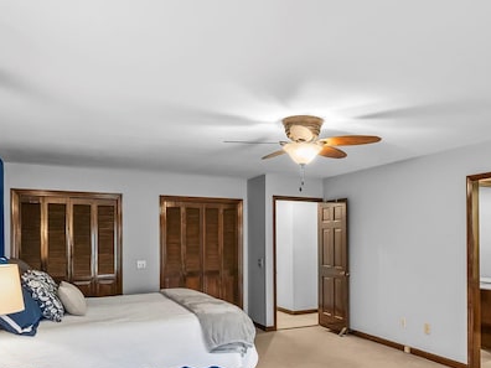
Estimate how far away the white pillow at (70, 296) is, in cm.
369.1
